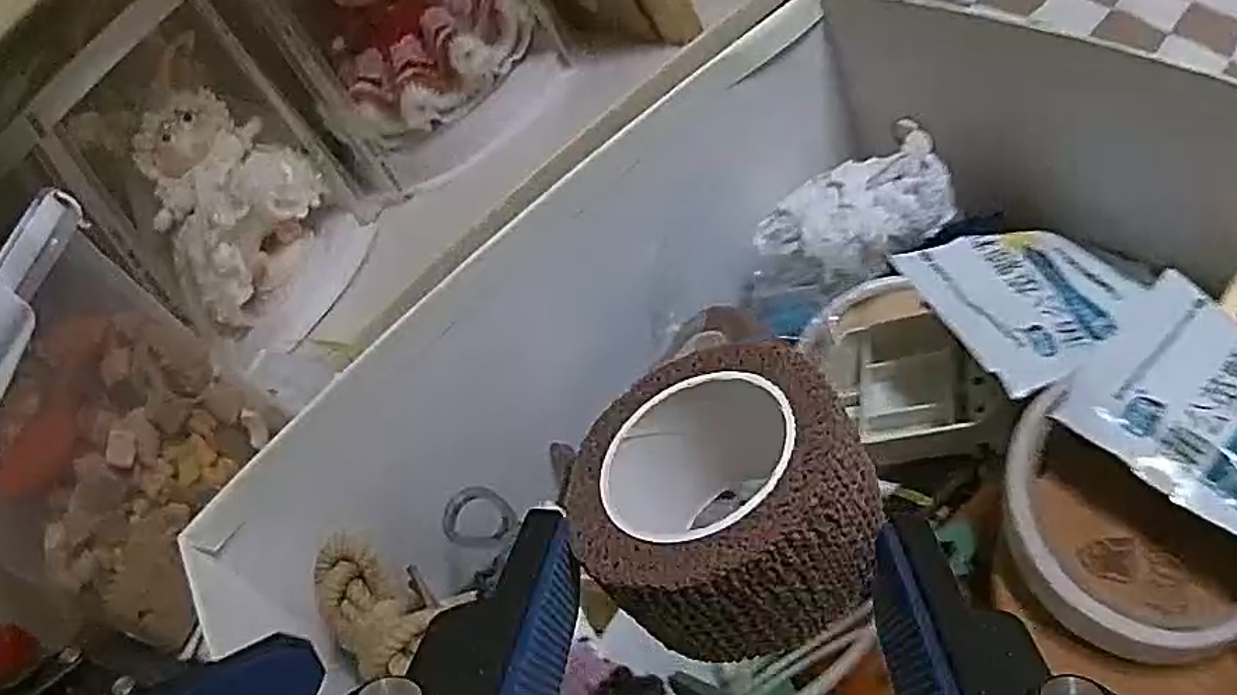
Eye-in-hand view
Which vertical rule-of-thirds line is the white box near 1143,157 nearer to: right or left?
Right.
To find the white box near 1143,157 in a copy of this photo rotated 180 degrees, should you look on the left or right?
Left.
